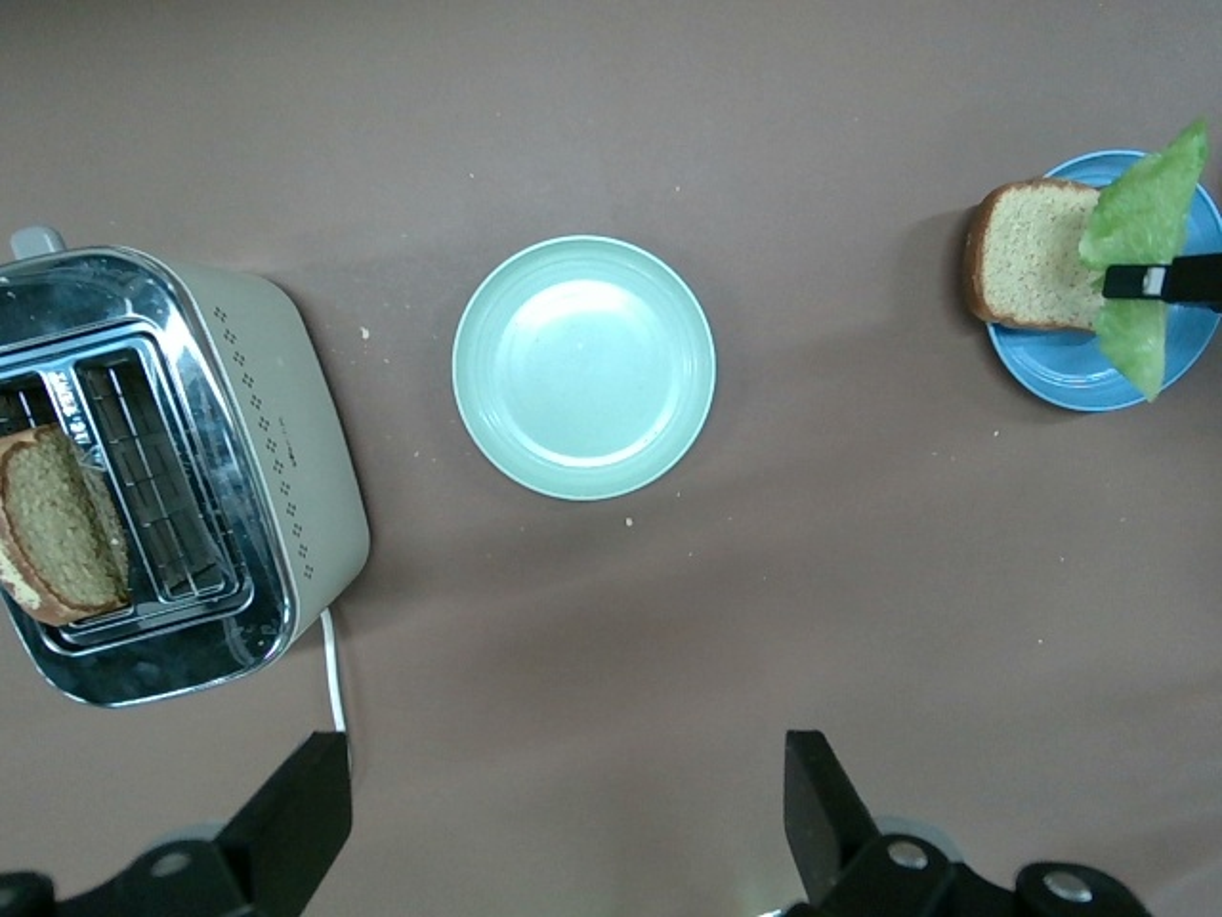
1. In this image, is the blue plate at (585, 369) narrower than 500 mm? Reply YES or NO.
YES.
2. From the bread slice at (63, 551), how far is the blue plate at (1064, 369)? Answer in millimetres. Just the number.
699
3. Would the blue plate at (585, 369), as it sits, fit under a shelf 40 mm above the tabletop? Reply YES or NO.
YES.
